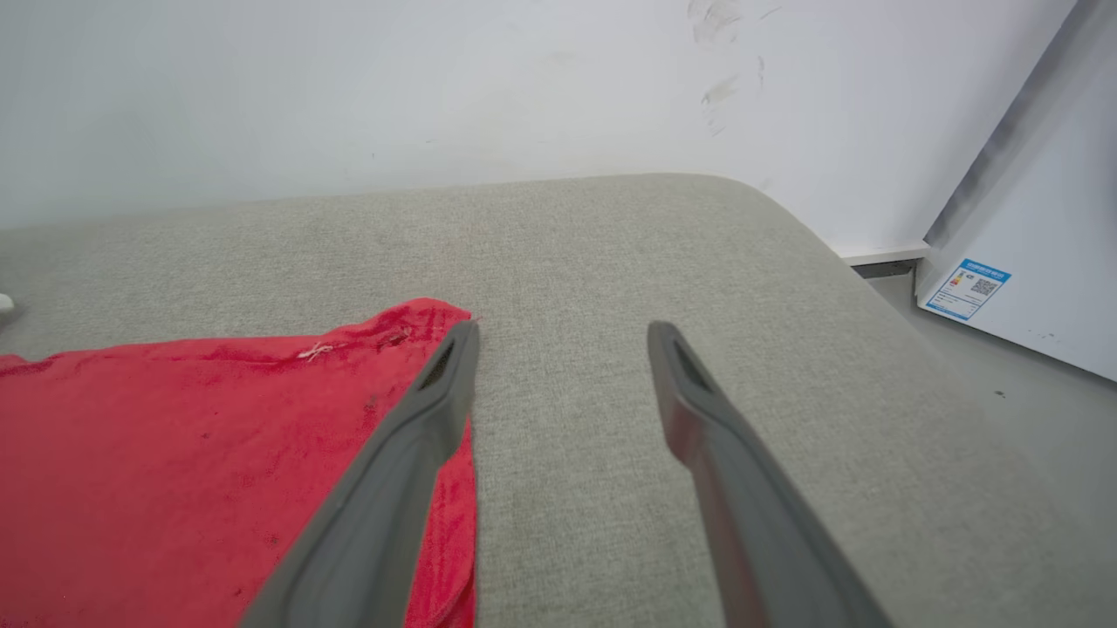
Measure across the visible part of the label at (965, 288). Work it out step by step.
Real size ≈ 7.6 cm
Edge pixels: (951, 275), (983, 304)
Size in pixels = √((983 − 951)² + (304 − 275)²) = 43 px
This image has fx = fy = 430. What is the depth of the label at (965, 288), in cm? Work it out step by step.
Depth = focal length × real size ÷ size in pixels = 430 × 7.6 ÷ 43 = 76.0 cm
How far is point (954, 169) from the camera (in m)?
0.695
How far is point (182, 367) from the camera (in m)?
0.209
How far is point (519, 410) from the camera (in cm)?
20.3
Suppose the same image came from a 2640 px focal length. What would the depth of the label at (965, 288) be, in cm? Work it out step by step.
Depth = focal length × real size ÷ size in pixels = 2640 × 7.6 ÷ 43 = 466.6 cm
